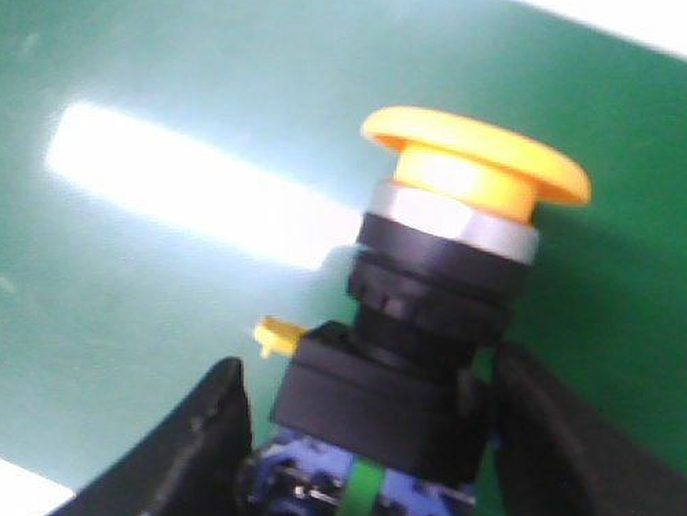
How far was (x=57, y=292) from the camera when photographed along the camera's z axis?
0.17 m

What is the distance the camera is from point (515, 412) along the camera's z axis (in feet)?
0.30

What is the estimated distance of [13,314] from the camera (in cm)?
16.7

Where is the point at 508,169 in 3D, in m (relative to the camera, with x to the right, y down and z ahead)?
(0.026, -0.014, 0.104)

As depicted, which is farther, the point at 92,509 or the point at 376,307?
the point at 376,307

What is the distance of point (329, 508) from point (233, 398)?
0.070 ft

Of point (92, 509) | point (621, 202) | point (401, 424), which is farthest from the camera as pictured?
point (621, 202)

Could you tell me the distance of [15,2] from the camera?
16.5cm

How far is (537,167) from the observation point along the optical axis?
0.335 ft

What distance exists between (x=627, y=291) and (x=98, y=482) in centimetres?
12.4

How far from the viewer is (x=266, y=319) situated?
0.414 feet

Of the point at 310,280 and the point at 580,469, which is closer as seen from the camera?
the point at 580,469

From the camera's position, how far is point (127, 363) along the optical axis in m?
0.17

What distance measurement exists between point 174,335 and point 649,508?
12.0 centimetres

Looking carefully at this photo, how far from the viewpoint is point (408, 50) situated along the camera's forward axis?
160 mm

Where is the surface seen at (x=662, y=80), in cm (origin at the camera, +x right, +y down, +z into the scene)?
(7.6, -4.2, 15.6)

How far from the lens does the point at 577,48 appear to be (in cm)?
15.7

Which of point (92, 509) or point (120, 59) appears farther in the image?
point (120, 59)

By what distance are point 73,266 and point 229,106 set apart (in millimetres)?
54

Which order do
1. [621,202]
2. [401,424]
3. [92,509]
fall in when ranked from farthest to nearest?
[621,202], [401,424], [92,509]

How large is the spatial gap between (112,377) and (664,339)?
0.13m

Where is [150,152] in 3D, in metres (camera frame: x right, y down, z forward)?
(-0.047, -0.026, 0.165)
